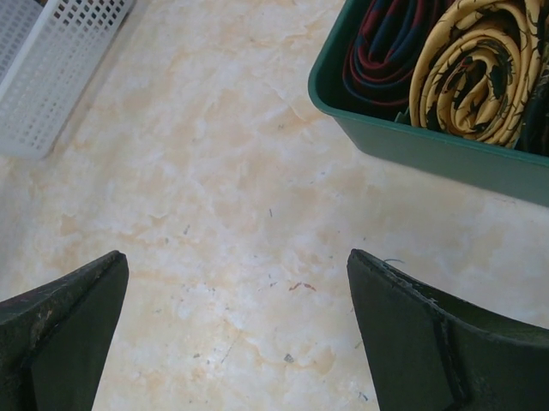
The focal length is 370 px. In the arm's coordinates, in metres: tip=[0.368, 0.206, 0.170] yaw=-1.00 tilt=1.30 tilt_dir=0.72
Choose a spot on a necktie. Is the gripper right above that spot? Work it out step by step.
Necktie: at (478, 66)
Spot straight below the gripper: (338, 306)
Gap right in the image: about 0.112 m
Gap up in the image: about 0.113 m
Image right, in the arm's axes = (cos(yaw), sin(yaw)) = (cos(-1.00), sin(-1.00)) = (0.540, -0.841)
Image up, in the arm's axes = (-sin(yaw), cos(yaw)) = (0.841, 0.540)
Move = gap right * image right + gap up * image up = 0.112 * (0.540, -0.841) + 0.113 * (0.841, 0.540) = (0.156, -0.033) m
Goal = tip + move = (0.368, 0.206) + (0.156, -0.033) = (0.524, 0.173) m
Distance to move = sqrt(0.156^2 + (-0.033)^2) = 0.159 m
Lined up (within 0.02 m)? 0.159 >= 0.02, so no
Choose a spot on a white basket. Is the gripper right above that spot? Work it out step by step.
White basket: at (23, 50)
Spot straight below the gripper: (338, 306)
Gap right in the image: about -0.298 m
Gap up in the image: about 0.287 m
Image right, in the arm's axes = (cos(yaw), sin(yaw)) = (cos(-1.00), sin(-1.00)) = (0.540, -0.841)
Image up, in the arm's axes = (-sin(yaw), cos(yaw)) = (0.841, 0.540)
Move = gap right * image right + gap up * image up = -0.298 * (0.540, -0.841) + 0.287 * (0.841, 0.540) = (0.080, 0.406) m
Goal = tip + move = (0.368, 0.206) + (0.080, 0.406) = (0.448, 0.612) m
Distance to move = sqrt(0.080^2 + 0.406^2) = 0.414 m
Lined up (within 0.02 m)? 0.414 >= 0.02, so no
